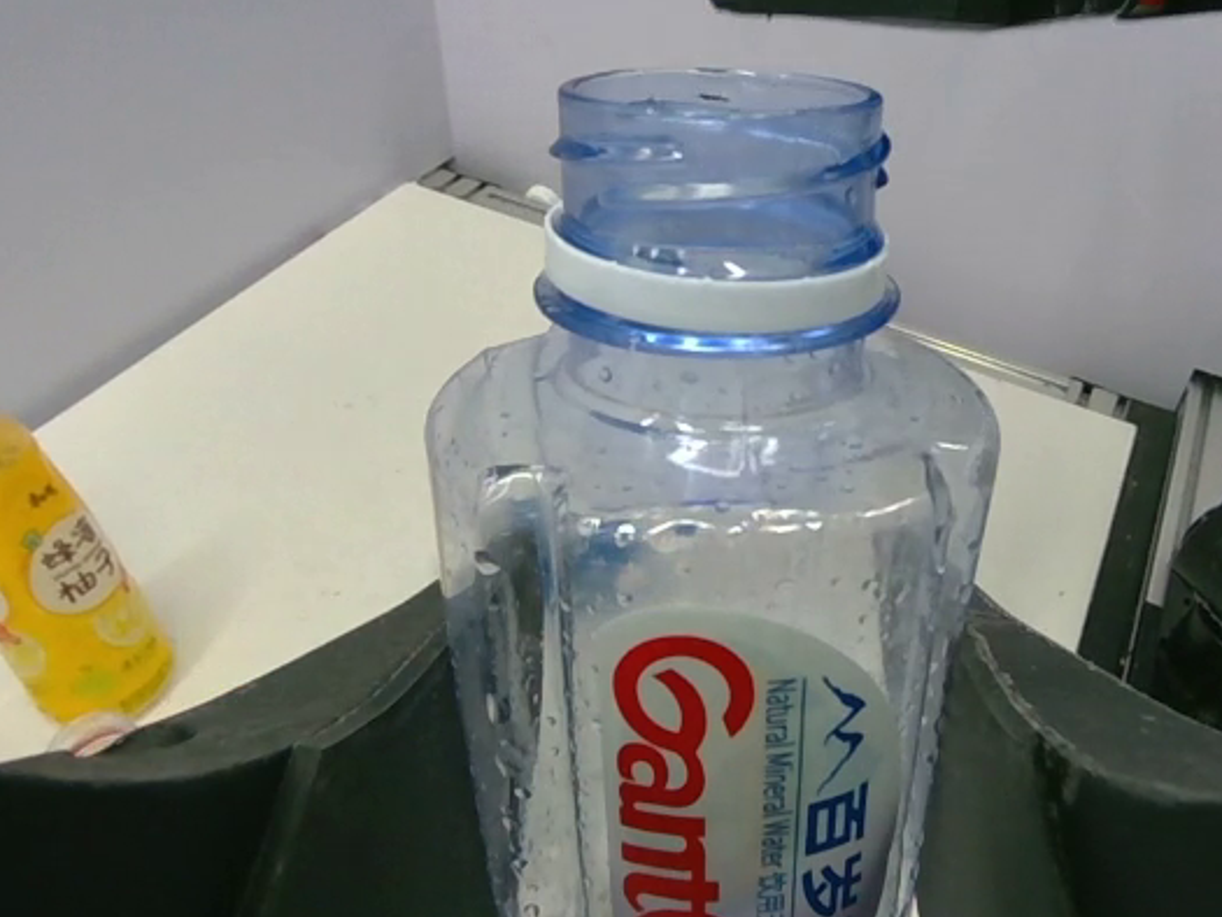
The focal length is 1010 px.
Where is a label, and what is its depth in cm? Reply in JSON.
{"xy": [748, 720], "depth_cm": 8.1}
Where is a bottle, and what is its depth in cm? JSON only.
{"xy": [77, 634], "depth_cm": 49.4}
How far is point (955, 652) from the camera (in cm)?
9.9
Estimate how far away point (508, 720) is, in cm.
9.5
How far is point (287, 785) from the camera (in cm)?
6.5
